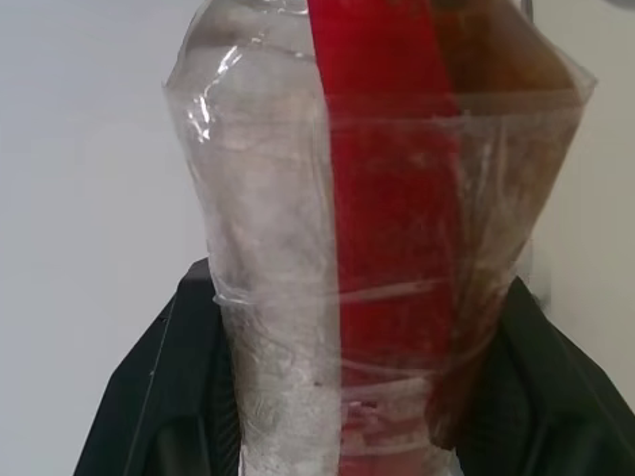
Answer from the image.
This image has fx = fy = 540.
How much distance lies between pixel column 205, row 349 and pixel column 192, row 382, point to point in cm?

0.4 cm.

How much distance lies between pixel column 324, row 441 and pixel column 328, row 418, point to point in cm?

0.5 cm.

How much distance lies between pixel column 316, row 455 and pixel column 294, row 295, point to point in cm?

2.5 cm.

Distance from camera to pixel column 316, row 455: does it exceed 20 cm? (yes/no)

No.

I'd like the distance from the camera to pixel column 205, row 349. Answer in cm.

6.5 cm.

Can you tell if pixel column 328, row 418 is more than 4 cm away from the camera? (yes/no)

Yes.

Guess how far pixel column 484, row 380 is from the lens. Answer in cm.

7.1 cm.

what depth is pixel column 294, row 295 at
Answer in cm.

6.3 cm.

